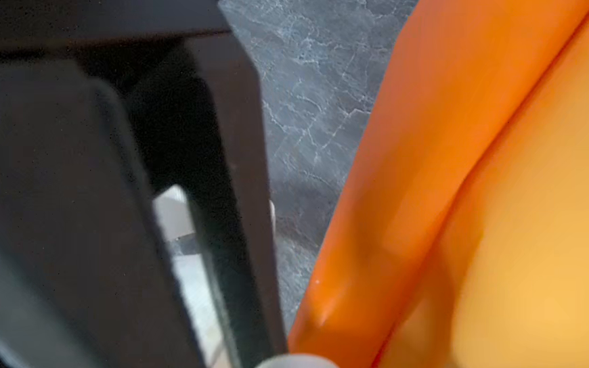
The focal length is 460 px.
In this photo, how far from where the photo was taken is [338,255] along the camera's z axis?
120mm

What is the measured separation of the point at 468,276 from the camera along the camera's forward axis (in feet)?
0.345

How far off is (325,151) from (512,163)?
0.125m

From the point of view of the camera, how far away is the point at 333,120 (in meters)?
0.232

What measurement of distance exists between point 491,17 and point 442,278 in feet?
0.209

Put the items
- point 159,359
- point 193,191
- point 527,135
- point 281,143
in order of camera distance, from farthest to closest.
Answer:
1. point 281,143
2. point 527,135
3. point 193,191
4. point 159,359

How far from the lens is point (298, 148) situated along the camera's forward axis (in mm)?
233

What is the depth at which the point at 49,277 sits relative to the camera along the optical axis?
0.049m

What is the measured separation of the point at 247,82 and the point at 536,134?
71mm

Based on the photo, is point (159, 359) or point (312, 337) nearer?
point (159, 359)

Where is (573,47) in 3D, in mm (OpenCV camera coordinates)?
(72, -33, 110)

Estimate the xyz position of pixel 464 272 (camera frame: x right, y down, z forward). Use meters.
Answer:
(0.042, 0.020, 0.107)

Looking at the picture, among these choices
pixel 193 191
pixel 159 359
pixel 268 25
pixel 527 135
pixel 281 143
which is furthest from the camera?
pixel 268 25

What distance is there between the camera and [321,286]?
12.0cm

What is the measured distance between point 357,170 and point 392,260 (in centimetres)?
2.7

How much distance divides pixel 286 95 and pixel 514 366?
7.34 inches

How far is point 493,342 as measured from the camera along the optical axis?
3.71 inches

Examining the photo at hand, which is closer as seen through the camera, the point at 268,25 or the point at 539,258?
the point at 539,258

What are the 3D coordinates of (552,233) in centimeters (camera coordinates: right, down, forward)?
(5.7, 1.0, 9.5)

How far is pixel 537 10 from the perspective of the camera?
10.9cm

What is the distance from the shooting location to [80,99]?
5.5 cm

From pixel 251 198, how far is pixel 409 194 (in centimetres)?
4.8

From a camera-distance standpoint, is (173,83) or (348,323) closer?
(173,83)
